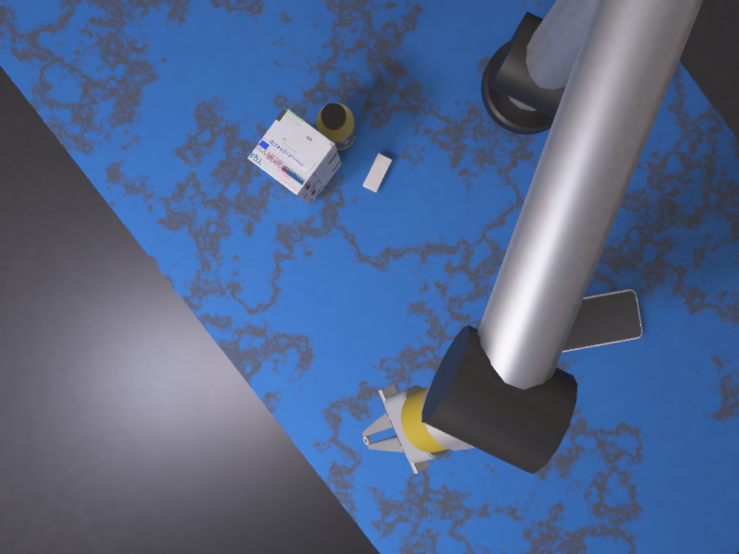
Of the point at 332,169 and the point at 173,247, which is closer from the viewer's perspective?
the point at 332,169

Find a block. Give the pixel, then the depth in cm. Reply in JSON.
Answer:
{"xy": [377, 173], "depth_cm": 95.5}

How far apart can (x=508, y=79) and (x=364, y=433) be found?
0.449 metres

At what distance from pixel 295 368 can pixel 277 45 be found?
0.440 meters

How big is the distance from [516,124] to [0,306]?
53.78 inches

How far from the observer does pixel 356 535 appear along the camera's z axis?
1741 millimetres

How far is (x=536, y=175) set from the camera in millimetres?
573

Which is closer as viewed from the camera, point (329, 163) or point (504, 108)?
point (329, 163)

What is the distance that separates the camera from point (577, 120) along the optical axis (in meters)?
0.538

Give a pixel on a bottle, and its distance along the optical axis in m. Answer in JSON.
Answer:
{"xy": [336, 125], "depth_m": 0.839}

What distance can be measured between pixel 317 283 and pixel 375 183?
15.7 cm

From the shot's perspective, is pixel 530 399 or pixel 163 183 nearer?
pixel 530 399

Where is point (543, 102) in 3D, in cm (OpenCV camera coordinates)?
(20.5, -20.6, 83.8)

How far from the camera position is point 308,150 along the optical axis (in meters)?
0.780

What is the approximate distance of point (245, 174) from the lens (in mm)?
969

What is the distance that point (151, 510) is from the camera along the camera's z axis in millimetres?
1739

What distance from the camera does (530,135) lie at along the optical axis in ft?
3.172

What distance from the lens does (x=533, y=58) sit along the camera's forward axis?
0.791m

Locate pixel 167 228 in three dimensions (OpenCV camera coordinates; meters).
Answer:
(-0.275, -0.066, 0.972)
